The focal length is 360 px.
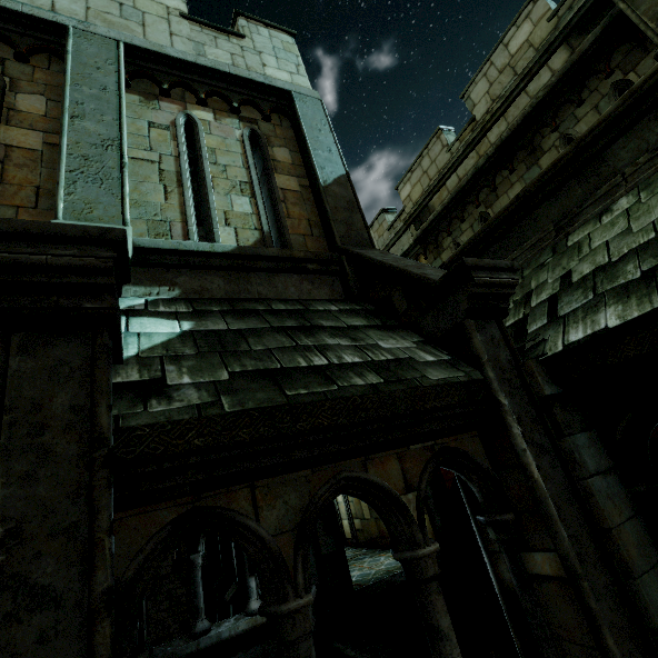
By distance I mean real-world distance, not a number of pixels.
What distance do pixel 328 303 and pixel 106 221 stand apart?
252 centimetres

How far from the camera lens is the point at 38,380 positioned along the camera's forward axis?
5.52 feet

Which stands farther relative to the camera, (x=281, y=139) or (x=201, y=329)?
(x=281, y=139)

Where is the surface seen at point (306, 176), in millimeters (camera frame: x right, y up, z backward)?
(-370, 2453, -5782)

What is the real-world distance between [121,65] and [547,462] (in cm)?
677

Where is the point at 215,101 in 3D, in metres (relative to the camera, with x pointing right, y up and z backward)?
(-1.81, 3.61, -5.72)

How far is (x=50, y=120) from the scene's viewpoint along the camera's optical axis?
4293 mm

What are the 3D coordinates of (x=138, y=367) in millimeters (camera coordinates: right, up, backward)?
(-1247, -251, -2298)

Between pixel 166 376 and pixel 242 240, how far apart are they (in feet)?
9.12

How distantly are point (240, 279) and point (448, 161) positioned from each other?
7.94 metres

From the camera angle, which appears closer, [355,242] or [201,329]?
[201,329]

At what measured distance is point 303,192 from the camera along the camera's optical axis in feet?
18.3

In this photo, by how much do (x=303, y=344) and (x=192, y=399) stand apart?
1.18 metres

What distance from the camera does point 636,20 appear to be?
605 centimetres

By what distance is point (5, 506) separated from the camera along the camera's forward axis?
143cm

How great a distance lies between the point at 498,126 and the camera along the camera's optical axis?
8.40 meters

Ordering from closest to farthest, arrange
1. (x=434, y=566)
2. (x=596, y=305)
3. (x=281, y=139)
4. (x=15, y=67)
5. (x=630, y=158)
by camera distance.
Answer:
(x=434, y=566) < (x=596, y=305) < (x=630, y=158) < (x=15, y=67) < (x=281, y=139)

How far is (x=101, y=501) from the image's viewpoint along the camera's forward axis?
1536 millimetres

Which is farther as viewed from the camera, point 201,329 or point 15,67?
point 15,67

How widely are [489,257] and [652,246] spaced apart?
98.6 inches

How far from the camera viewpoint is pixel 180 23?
595cm

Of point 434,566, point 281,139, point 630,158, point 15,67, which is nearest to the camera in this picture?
point 434,566

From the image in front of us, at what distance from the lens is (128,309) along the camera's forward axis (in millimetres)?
3147
